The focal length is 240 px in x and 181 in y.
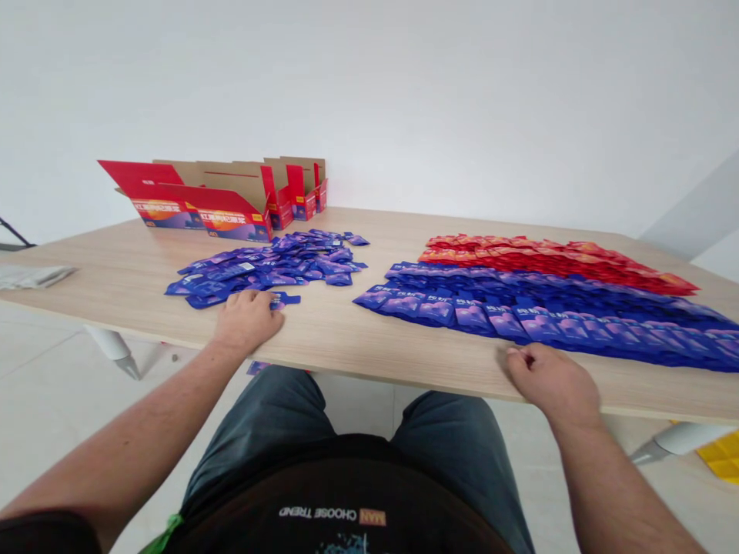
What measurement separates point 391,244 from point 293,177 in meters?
0.489

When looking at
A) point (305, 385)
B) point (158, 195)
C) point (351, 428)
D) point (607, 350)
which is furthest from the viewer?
point (351, 428)

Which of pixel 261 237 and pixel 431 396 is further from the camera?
pixel 261 237

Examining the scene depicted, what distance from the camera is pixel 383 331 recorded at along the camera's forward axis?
45.1 centimetres

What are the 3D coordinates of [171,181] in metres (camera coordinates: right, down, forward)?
(-0.597, -0.383, 0.685)

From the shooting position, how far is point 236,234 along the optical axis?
0.751 metres

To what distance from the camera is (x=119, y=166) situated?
65.1 cm

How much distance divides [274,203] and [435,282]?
2.086 ft

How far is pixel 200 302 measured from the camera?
0.455 metres

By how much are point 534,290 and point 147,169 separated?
1.113 m

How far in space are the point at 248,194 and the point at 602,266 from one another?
1.115 metres

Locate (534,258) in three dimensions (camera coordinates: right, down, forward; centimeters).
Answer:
(42.5, -6.2, 65.0)

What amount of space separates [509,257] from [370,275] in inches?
14.65

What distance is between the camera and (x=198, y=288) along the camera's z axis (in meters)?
0.477

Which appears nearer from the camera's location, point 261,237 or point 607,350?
point 607,350

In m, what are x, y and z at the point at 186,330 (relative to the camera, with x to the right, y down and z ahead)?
(-0.338, 0.132, 0.421)

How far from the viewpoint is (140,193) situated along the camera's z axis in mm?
714

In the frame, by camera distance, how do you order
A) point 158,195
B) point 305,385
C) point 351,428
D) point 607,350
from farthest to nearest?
point 351,428 → point 158,195 → point 305,385 → point 607,350

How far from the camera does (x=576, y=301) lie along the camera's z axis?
0.546 meters

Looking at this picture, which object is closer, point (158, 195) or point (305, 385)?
point (305, 385)

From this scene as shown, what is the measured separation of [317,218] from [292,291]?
2.472ft

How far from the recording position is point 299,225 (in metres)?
1.070

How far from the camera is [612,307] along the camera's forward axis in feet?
1.782
